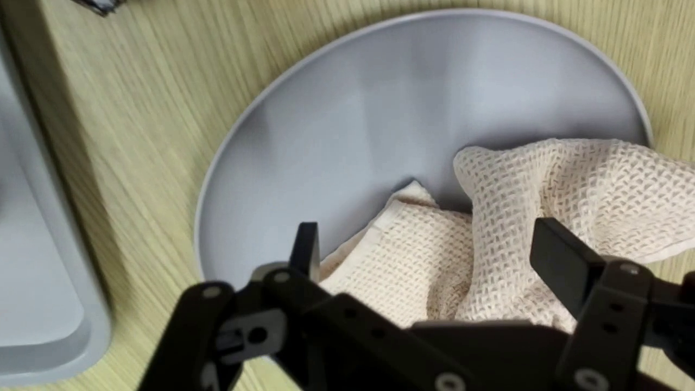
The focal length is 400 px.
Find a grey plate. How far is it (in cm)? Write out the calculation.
Pixel: (449, 79)
Edges: (201, 193), (602, 53)
Span in pixels = sqrt((602 - 201)**2 + (193 - 53)**2) = 425 px
Real span ~ 20.1 cm
Depth = focal length * real span / span in pixels = 400 * 20.1 / 425 = 18.9 cm
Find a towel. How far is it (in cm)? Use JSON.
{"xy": [433, 265], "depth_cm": 23.1}
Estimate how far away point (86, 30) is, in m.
0.168
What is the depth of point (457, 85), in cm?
19.7
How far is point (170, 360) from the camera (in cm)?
8.1
